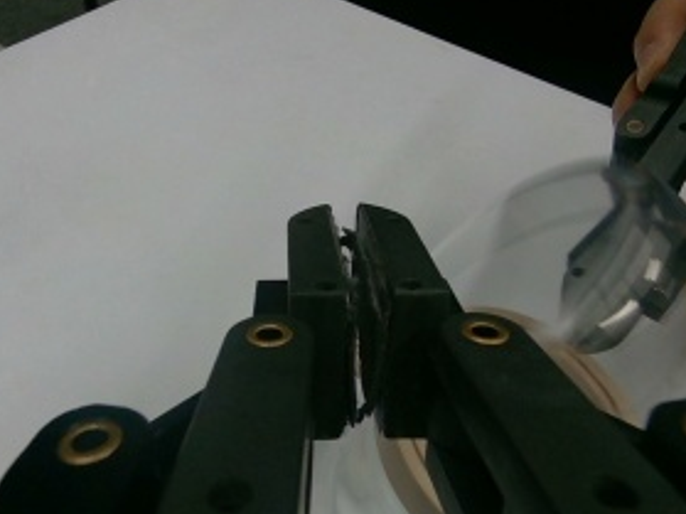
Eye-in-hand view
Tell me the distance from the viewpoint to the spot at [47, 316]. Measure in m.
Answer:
Looks like 0.248 m.
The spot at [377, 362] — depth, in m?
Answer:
Estimated at 0.088 m.
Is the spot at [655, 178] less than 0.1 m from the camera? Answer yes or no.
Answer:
No
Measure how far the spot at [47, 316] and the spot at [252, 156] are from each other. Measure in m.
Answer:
0.165 m or so.
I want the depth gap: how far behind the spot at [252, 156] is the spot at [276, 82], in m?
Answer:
About 0.064 m further away.
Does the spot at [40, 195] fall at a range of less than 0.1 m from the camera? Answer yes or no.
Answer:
No
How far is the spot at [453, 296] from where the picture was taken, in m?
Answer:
Approximately 0.086 m.
